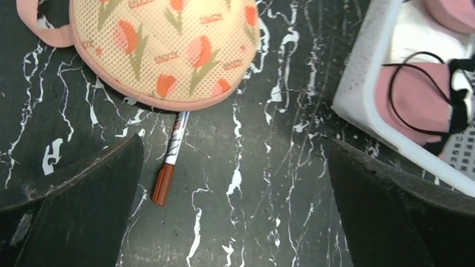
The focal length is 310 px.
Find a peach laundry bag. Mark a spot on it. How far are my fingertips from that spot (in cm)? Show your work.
Where the fingertips would meet: at (233, 146), depth ≈ 14.9 cm
Peach laundry bag: at (163, 32), depth ≈ 28.2 cm
Forward = object depth - fingertip depth = 28.2 - 14.9 = 13.3 cm
Right of the fingertips ≈ -6.5 cm
Down from the fingertips ≈ -8.5 cm
Straight-line distance = √(forward² + right² + down²) = √(13.3² + (-6.5)² + (-8.5)²) = 17.1 cm
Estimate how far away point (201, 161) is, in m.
0.326
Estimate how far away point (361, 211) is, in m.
0.107
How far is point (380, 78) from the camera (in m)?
0.383
